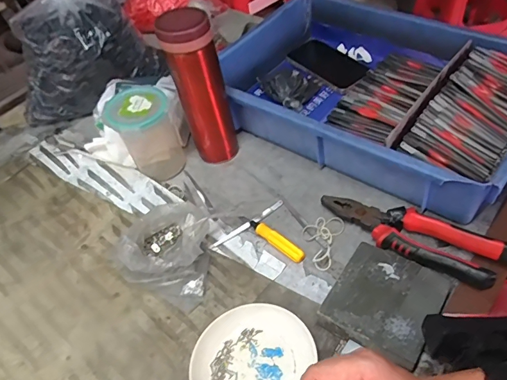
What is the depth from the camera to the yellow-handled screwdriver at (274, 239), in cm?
48.9
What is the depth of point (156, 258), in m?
0.453
